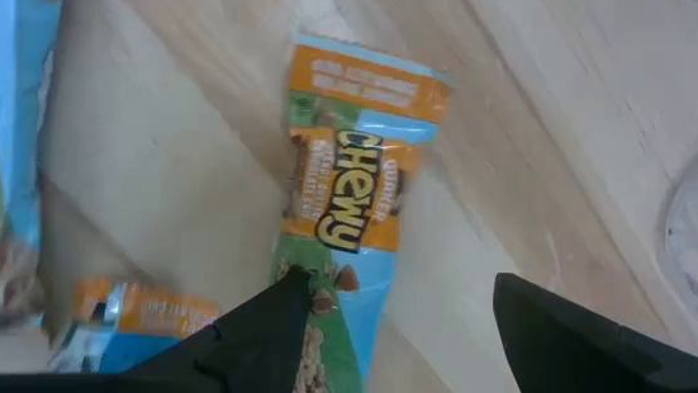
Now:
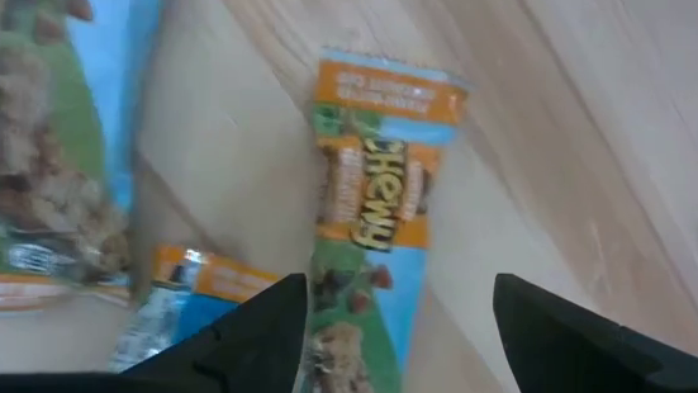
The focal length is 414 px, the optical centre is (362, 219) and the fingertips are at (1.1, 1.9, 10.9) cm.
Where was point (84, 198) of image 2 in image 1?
out of view
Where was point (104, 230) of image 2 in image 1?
[7, 269]
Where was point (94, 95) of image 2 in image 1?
out of view
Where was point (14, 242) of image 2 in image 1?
out of view
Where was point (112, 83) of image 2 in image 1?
[2, 107]
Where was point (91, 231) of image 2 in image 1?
out of view
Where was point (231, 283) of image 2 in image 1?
[160, 317]
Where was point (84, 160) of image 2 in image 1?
out of view
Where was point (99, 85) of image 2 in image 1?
out of view
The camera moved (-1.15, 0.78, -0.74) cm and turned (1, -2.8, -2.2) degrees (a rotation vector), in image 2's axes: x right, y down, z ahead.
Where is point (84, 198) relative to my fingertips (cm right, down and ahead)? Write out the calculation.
In image 1: out of view, so can't triangulate
Depth ≈ 10.3 cm
Right of the camera = (x - centre x) × depth / focal length = (84 - 362) × 10.3 / 414 = -6.9 cm
Down from the camera = (y - centre y) × depth / focal length = (198 - 219) × 10.3 / 414 = -0.5 cm
From the fingertips = (right, down, depth) - fingertips = (-6.9, -0.5, 10.3) - (1.1, 1.9, 10.9) = (-8.0, -2.4, -0.6) cm
Between the fingers? no
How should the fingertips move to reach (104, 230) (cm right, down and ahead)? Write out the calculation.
In image 1: (7, 269)
Lens distortion: small
Without the rotation = (7, 269) rotated by (-1, 2.8, 2.2) degrees = (38, 261)
Disparity in x = 38 - 104 = -66 px
Pixels from centre = 38 - 362 = -324 px
Depth = (focal length × move right - pixels from centre × move ahead) / disparity = (414 × (-1.15) - (-324) × (-0.74)) / (-66) = (-476.1 - 239.76) / (-66) = -715.86 / (-66) = 10.8 cm
Right of the camera = (x - centre x) × depth / focal length = (104 - 362) × 10.8 / 414 = -6.7 cm
Down from the camera = (y - centre y) × depth / focal length = (230 - 219) × 10.8 / 414 = 0.3 cm
From the fingertips = (right, down, depth) - fingertips = (-6.7, 0.3, 10.8) - (1.1, 1.9, 10.9) = (-7.8, -1.6, -0.1) cm
Between the fingers? no
